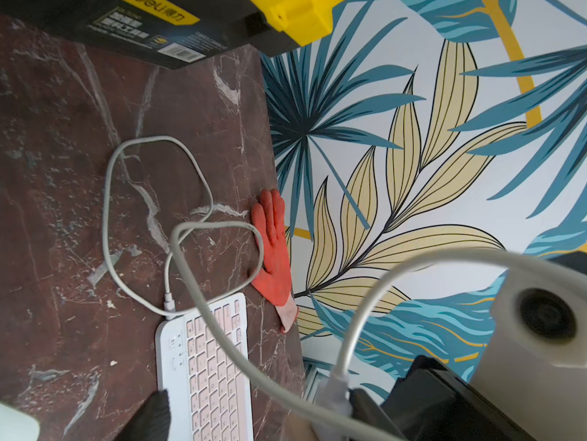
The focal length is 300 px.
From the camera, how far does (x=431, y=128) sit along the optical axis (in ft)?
1.65

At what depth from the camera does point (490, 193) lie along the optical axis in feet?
1.62

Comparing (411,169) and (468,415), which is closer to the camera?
(468,415)

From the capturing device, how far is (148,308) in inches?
9.16

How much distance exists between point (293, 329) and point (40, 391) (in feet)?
1.42

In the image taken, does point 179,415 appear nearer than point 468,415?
No

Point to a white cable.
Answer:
(136, 142)

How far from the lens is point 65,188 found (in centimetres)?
17.7

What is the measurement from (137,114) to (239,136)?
179 mm

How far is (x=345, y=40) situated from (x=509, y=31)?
8.68 inches

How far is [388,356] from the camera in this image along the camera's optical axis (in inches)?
23.47

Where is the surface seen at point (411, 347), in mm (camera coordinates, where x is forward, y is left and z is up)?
(580, -216, -226)

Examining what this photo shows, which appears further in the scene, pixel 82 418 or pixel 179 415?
pixel 179 415

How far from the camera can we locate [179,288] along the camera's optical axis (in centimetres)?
27.1

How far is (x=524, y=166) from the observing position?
1.569 ft

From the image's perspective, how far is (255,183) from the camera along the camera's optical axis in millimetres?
443

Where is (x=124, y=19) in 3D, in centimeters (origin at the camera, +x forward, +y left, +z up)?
(17.5, 10.5, 11.6)

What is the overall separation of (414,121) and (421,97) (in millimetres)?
34
